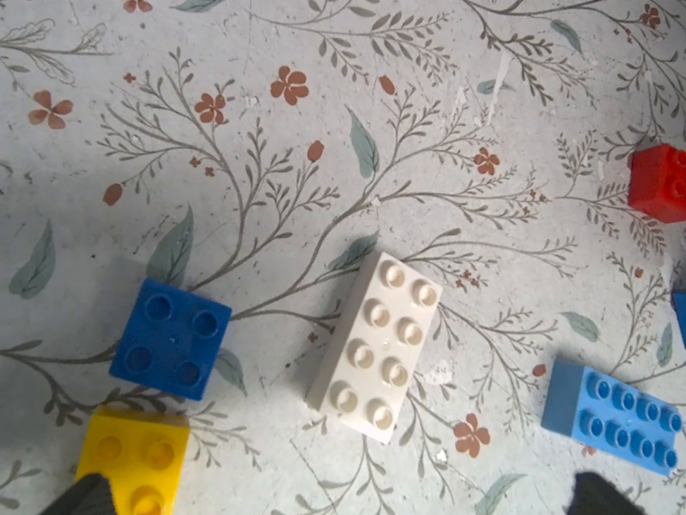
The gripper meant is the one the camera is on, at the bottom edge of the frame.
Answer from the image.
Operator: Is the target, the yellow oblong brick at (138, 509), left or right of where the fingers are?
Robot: Left
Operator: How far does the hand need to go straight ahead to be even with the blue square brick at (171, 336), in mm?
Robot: 67 millimetres
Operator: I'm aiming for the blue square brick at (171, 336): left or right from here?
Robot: Left
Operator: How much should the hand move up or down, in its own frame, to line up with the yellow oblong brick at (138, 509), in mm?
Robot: 53 millimetres down
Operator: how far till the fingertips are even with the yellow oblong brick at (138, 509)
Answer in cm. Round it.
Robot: 3 centimetres
